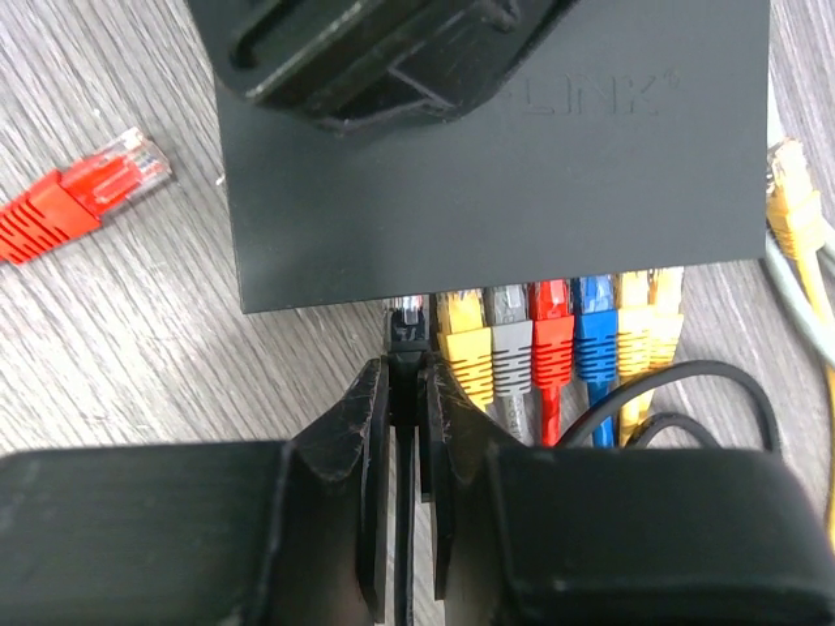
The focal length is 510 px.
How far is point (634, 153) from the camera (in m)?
0.142
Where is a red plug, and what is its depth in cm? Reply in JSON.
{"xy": [61, 208], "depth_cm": 11.8}
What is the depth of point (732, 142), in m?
0.150
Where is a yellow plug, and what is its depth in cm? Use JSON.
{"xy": [465, 339], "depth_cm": 14.0}
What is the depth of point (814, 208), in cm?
16.8
